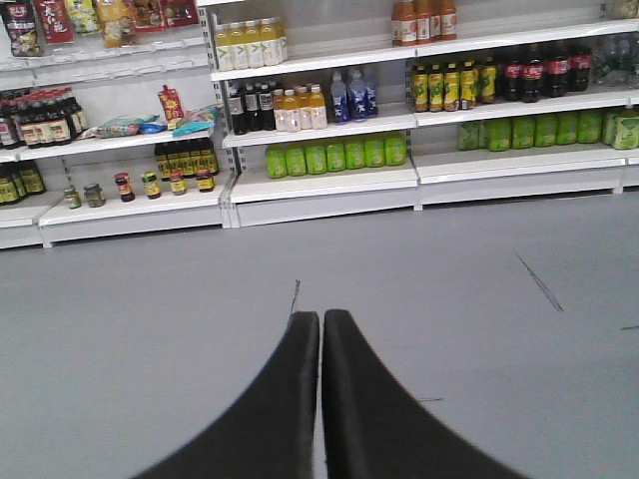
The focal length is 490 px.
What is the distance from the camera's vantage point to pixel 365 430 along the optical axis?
0.07 m

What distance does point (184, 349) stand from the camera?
1.59 metres

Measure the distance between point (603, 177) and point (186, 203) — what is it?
1.88 meters

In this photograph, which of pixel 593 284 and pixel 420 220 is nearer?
pixel 593 284

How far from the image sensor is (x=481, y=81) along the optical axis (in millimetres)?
2187

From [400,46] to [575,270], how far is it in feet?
3.89

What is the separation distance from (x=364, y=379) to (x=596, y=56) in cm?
264.9

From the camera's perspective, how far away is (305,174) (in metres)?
2.40

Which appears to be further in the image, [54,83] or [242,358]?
[54,83]

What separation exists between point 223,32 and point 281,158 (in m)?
0.61

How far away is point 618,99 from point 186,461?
2472 millimetres

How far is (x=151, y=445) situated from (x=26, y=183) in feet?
6.33

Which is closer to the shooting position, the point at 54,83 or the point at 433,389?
the point at 433,389

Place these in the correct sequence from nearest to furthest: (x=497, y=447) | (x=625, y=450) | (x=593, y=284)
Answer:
(x=625, y=450)
(x=497, y=447)
(x=593, y=284)

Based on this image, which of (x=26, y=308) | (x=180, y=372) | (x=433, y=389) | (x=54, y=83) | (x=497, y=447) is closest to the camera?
(x=497, y=447)

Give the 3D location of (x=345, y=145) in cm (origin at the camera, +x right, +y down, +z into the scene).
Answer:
(13.6, -37.7, 233.4)

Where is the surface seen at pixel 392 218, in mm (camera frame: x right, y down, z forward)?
(342, -30, 2232)

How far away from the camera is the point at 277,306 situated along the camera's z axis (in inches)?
68.87

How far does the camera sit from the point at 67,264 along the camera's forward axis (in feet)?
7.31

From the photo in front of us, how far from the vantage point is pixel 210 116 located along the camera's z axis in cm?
234.6

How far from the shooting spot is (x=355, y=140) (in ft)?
7.65

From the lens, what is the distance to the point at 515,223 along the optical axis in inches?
80.90

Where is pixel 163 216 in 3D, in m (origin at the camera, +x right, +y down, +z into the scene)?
(-0.725, -0.041, 2.339)
